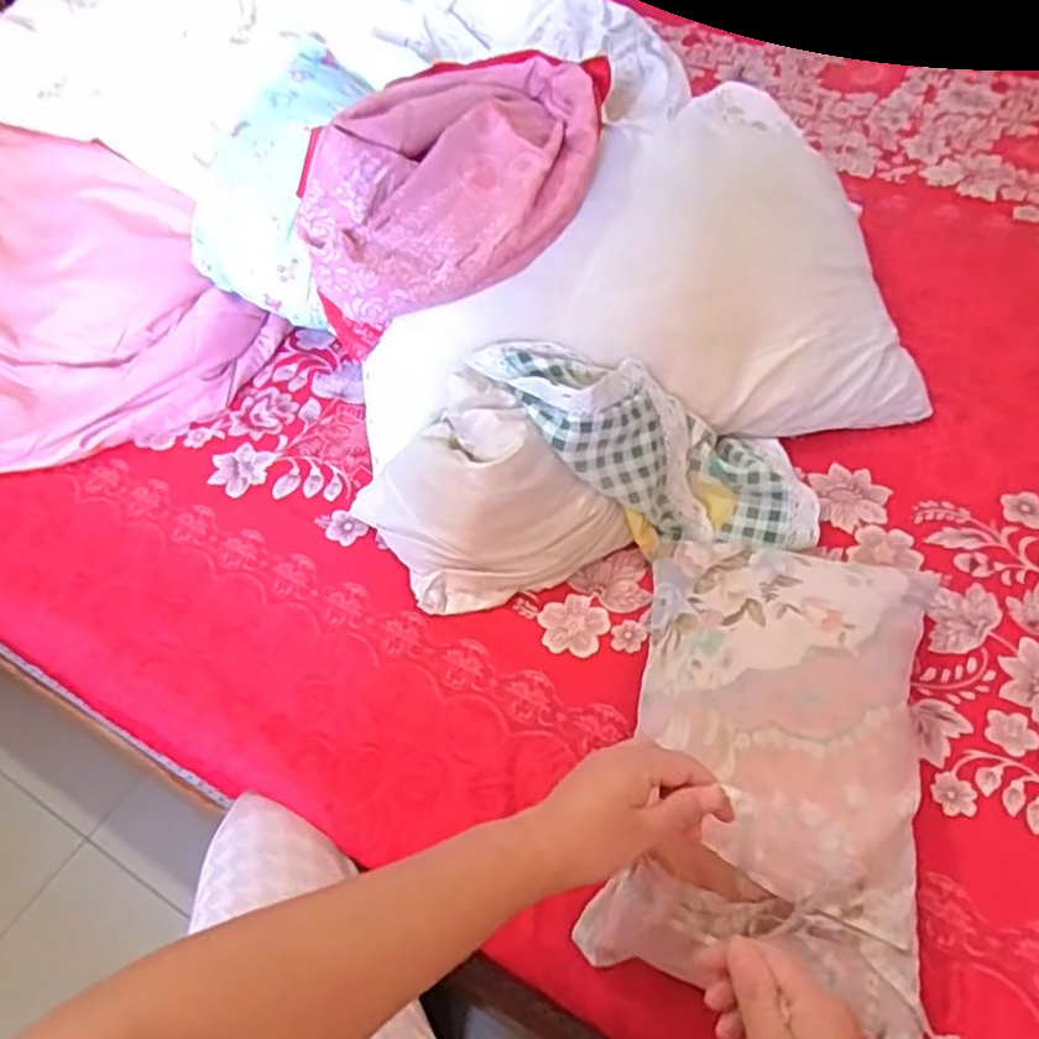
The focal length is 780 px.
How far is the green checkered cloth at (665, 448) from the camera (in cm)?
80.9
